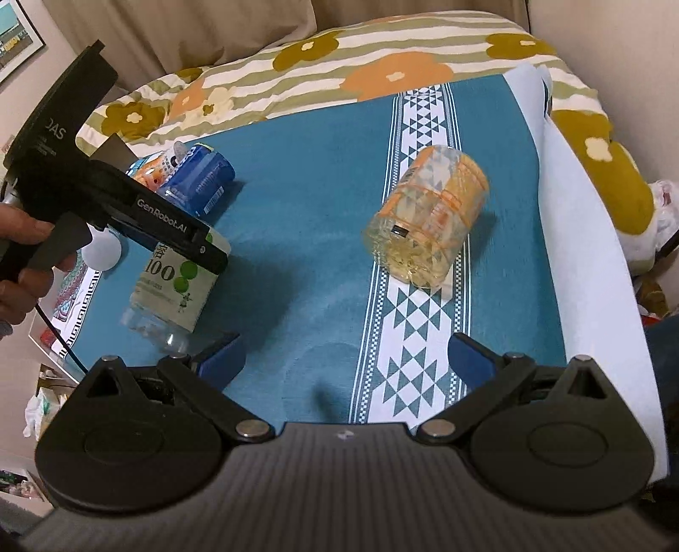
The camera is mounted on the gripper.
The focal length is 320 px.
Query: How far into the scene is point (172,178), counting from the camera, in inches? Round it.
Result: Approx. 11 inches.
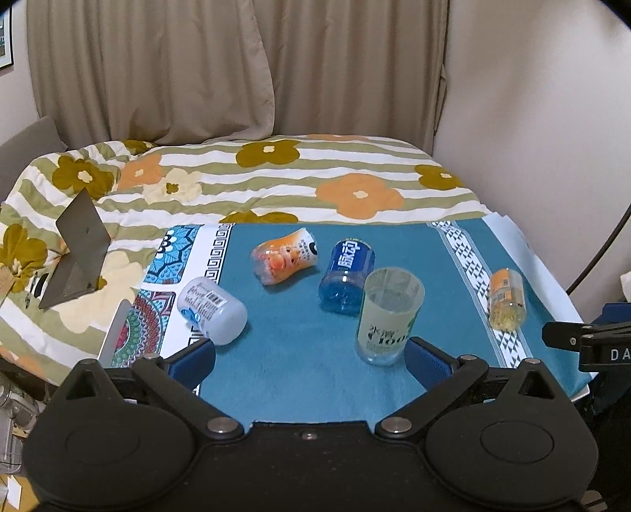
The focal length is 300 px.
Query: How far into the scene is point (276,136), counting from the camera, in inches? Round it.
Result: Approx. 50 inches.
